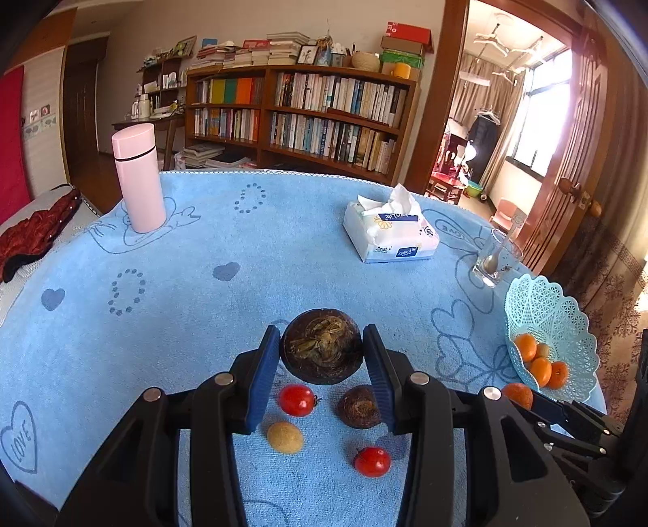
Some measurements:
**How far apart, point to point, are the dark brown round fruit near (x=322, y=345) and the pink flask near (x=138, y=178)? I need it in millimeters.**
approx. 328 millimeters

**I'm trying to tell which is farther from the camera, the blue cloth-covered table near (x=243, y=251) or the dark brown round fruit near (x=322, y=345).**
the blue cloth-covered table

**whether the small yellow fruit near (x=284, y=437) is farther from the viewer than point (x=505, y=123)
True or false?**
false

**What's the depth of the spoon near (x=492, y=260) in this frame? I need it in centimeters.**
approx. 33.3 centimeters

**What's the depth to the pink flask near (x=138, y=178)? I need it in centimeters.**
approx. 25.6 centimeters

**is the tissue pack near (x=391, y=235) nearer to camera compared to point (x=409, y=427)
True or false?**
false

